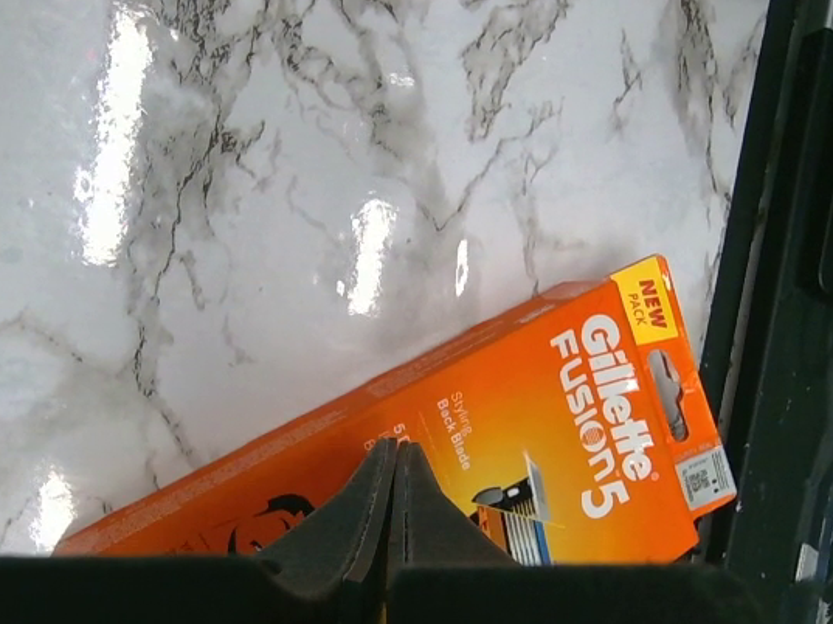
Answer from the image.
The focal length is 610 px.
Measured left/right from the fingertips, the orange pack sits 1.7 in right.
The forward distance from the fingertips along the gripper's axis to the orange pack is 1.1 in.
